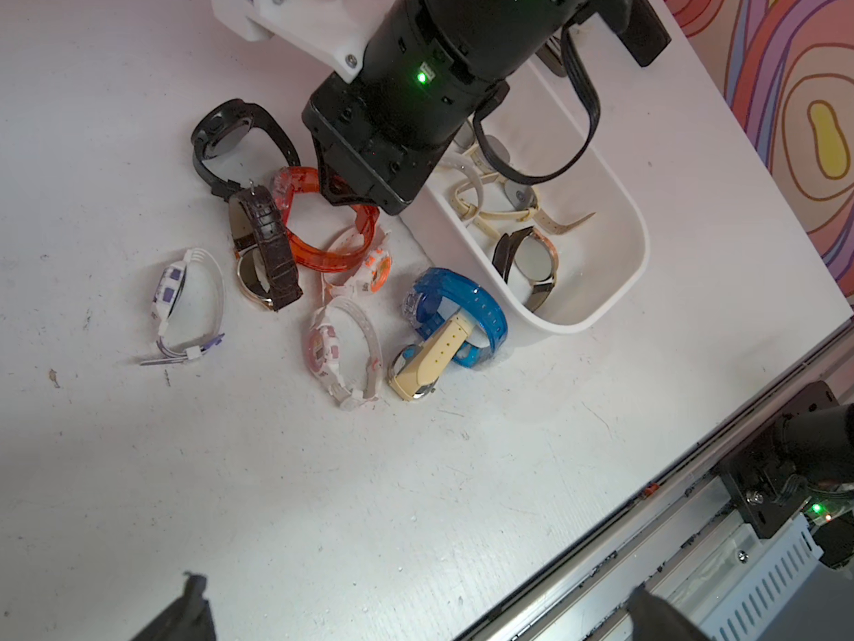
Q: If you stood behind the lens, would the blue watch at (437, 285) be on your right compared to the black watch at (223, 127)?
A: yes
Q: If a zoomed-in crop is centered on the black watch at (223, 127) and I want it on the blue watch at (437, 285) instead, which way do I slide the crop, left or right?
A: right
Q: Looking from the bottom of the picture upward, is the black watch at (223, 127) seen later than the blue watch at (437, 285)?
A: yes
